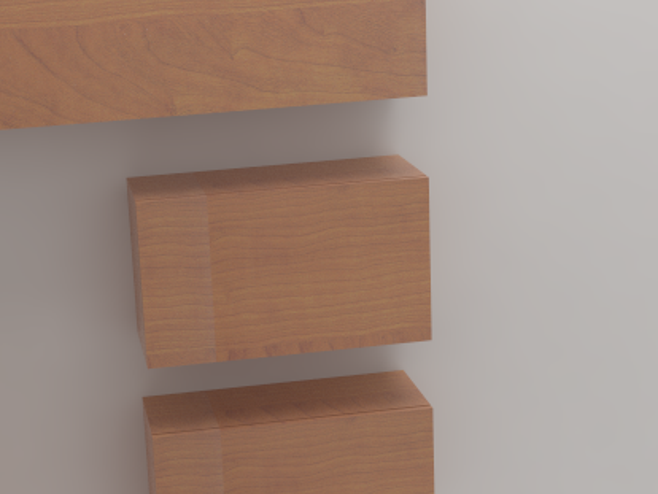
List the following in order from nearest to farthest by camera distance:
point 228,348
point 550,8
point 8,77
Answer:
point 8,77
point 228,348
point 550,8

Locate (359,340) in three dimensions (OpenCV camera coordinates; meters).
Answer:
(0.04, 0.14, 2.06)

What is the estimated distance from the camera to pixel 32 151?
204 cm

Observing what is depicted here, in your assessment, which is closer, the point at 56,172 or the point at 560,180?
the point at 56,172

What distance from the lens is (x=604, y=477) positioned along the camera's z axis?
2.39 metres

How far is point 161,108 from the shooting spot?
190cm

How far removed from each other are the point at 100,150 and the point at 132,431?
451mm

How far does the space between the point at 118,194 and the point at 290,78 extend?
340mm

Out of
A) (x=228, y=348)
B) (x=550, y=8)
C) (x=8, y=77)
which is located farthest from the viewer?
(x=550, y=8)

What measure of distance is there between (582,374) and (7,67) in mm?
1066

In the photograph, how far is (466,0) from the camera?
2.13 m

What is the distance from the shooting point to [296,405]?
2129 mm

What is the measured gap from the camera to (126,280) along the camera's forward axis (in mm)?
2125

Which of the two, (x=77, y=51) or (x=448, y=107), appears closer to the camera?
(x=77, y=51)

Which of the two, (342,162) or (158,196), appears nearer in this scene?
(158,196)

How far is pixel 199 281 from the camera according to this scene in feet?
6.49

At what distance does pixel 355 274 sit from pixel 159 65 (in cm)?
41

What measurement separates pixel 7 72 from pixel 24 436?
2.01 ft

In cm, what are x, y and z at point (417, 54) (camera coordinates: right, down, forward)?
(12, -27, 196)

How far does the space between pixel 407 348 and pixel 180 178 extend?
1.55ft

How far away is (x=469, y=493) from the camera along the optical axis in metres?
2.35

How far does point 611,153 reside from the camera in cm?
224

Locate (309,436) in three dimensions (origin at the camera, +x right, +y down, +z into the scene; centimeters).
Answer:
(-3, 28, 208)
